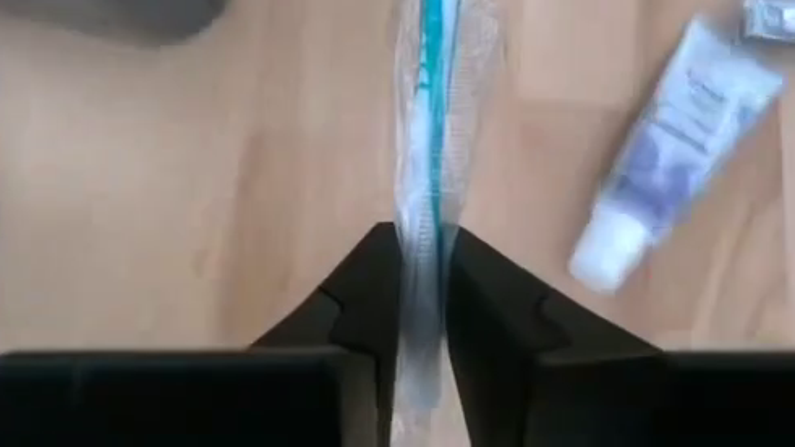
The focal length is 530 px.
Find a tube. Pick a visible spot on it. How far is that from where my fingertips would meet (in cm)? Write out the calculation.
Where the fingertips would meet: at (420, 252), depth ≈ 11.0 cm
Tube: at (718, 89), depth ≈ 16.9 cm
Ahead = object depth - fingertip depth = 16.9 - 11.0 = 5.9 cm
Right of the fingertips ≈ 10.2 cm
Down from the fingertips ≈ -4.2 cm
Straight-line distance = √(ahead² + right² + down²) = √(5.9² + 10.2² + (-4.2)²) = 12.5 cm
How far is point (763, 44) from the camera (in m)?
0.179
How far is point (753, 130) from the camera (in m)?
0.175
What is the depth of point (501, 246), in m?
0.169
